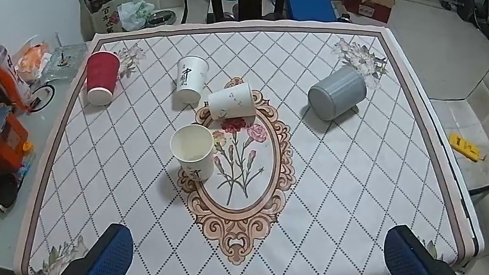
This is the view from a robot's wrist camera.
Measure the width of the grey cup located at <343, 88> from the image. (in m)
0.08
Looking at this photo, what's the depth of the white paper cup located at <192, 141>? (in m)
0.50
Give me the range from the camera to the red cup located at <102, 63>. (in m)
0.63
